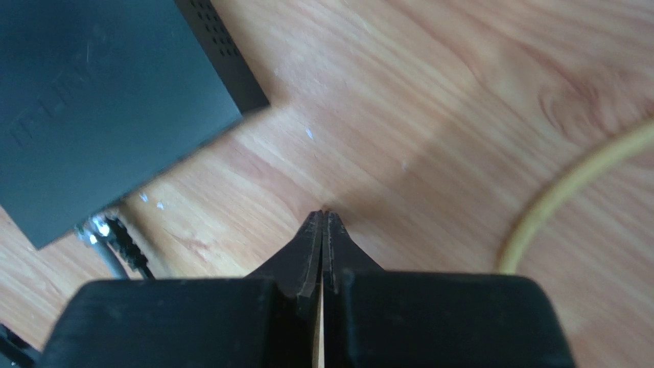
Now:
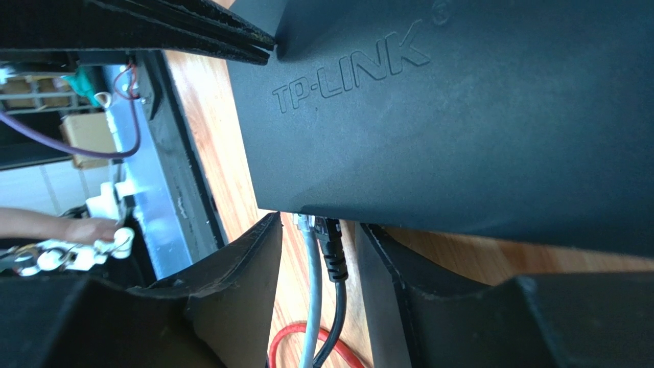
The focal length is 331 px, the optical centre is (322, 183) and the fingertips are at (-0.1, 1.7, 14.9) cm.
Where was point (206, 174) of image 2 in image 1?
out of view
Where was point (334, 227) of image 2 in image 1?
[116, 224]
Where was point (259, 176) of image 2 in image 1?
[28, 219]
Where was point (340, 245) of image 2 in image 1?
[128, 237]
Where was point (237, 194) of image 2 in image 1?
[26, 289]
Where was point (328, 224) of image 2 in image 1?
[109, 223]
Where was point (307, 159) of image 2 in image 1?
[64, 171]
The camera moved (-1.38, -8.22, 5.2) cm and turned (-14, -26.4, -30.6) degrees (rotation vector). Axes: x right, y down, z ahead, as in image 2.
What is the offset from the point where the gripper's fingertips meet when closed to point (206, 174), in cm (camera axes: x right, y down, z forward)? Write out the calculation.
Same point in image 1: out of view, so can't triangulate
Depth by eye ≈ 32.3 cm
Right of the camera = (x − centre x) × depth / focal length = (206 − 322) × 32.3 / 331 = -11.3 cm
Down from the camera = (y − centre y) × depth / focal length = (174 − 183) × 32.3 / 331 = -0.9 cm
From the fingertips = (right, down, depth) − fingertips = (-11.3, -0.9, 32.3) − (-0.1, 1.7, 14.9) = (-11.2, -2.6, 17.4) cm
Between the fingers? no
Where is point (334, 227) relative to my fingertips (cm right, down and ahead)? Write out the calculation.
Same point in image 1: (116, 224)
Lens distortion: small
Corrected for the turn = (116, 224) rotated by (14, 26.4, 30.6) degrees = (308, 85)
Shift in y = 85 − 227 = -142 px
Pixels from centre = 85 − 183 = -98 px
Depth = (focal length × move down − pixels from centre × move ahead) / shift = (331 × (-8.22) − (-98) × 5.2) / (-142) = (-2720.82 − (-509.6)) / (-142) = -2211.22 / (-142) = 15.6 cm
Right of the camera = (x − centre x) × depth / focal length = (334 − 322) × 15.6 / 331 = 0.6 cm
Down from the camera = (y − centre y) × depth / focal length = (227 − 183) × 15.6 / 331 = 2.1 cm
From the fingertips = (right, down, depth) − fingertips = (0.6, 2.1, 15.6) − (-0.1, 1.7, 14.9) = (0.7, 0.4, 0.7) cm
Between the fingers? yes
